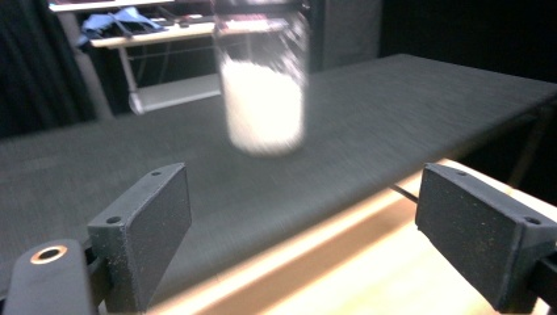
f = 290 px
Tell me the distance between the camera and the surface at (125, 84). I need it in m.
About 1.77 meters
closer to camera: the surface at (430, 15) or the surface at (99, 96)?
The surface at (430, 15)
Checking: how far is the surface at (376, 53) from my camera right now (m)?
About 1.46 meters
